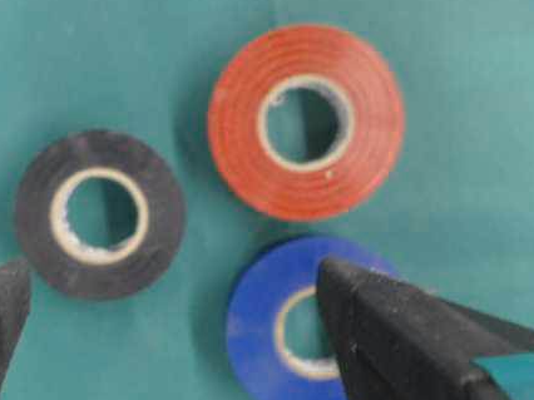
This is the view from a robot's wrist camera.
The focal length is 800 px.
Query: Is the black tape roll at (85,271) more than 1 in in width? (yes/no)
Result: Yes
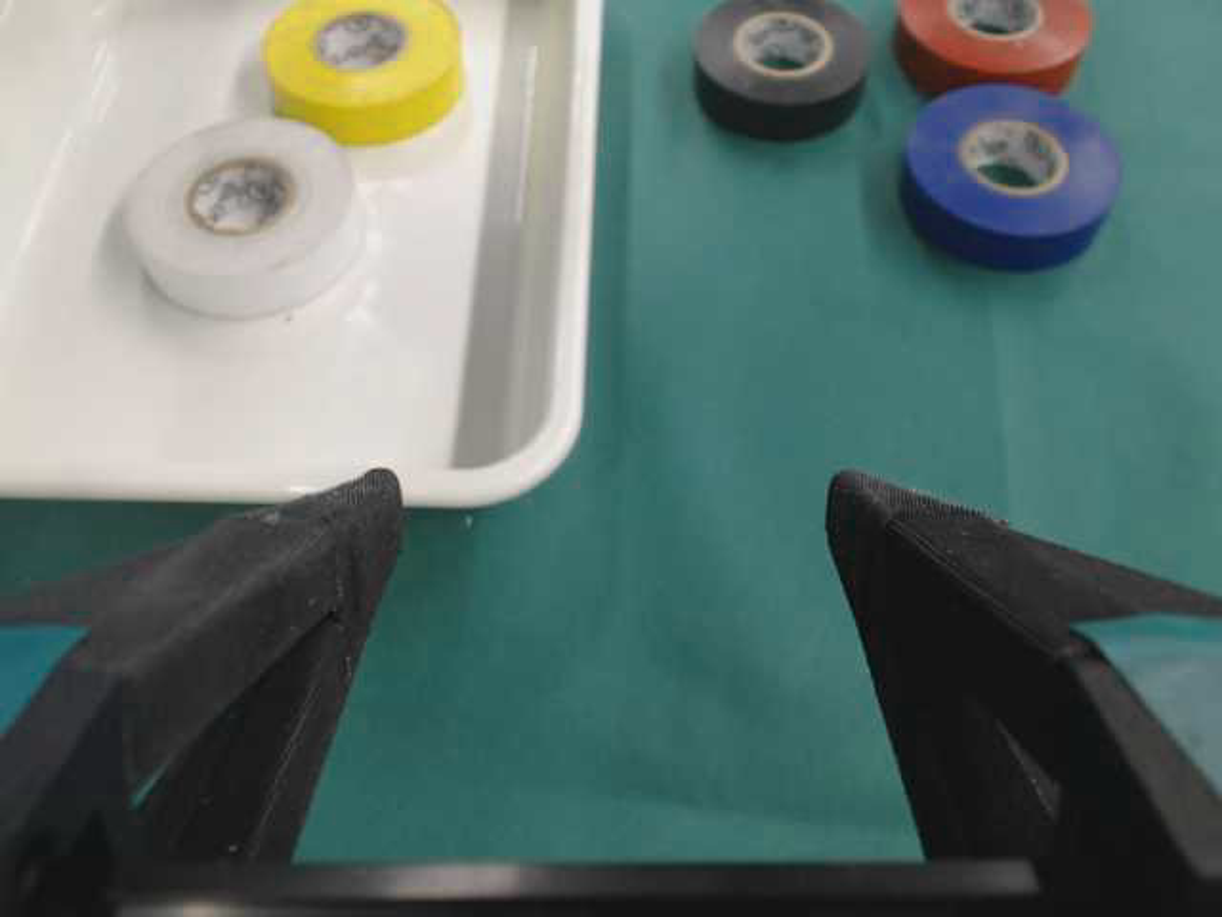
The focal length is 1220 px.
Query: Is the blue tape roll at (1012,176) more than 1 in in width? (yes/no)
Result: Yes
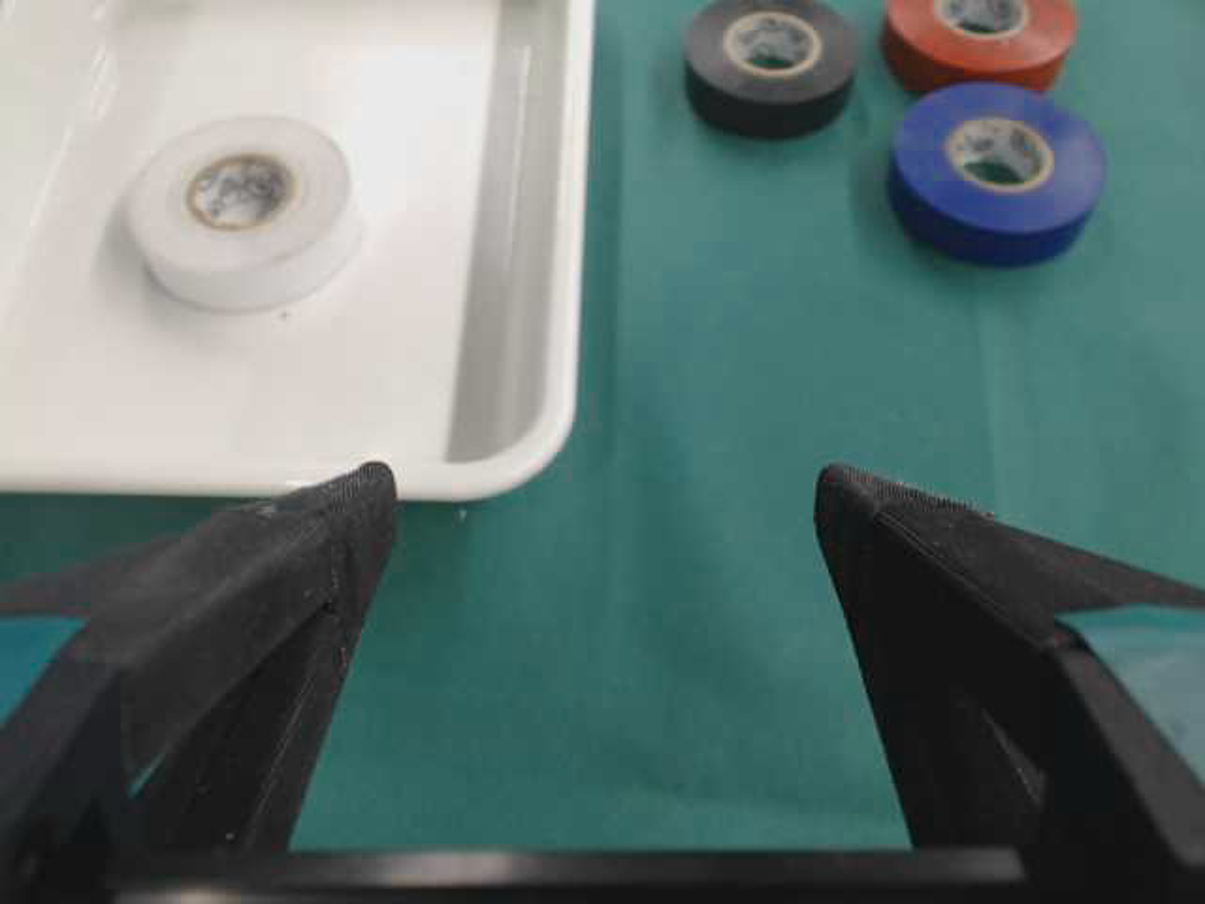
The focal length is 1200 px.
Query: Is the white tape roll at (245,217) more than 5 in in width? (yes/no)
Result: No
